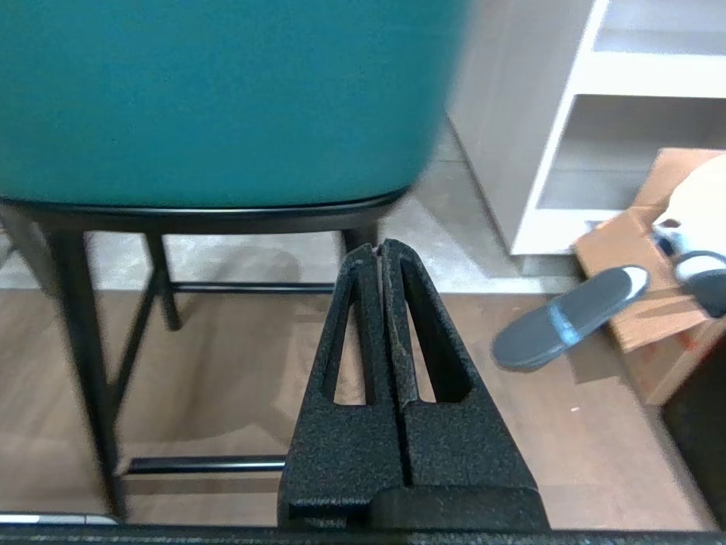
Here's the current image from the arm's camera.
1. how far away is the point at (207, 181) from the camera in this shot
31.2 cm
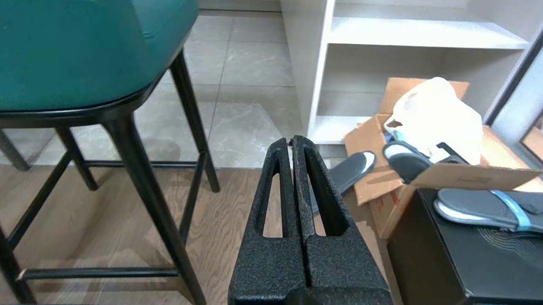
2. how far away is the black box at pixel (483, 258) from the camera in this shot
54.9 cm
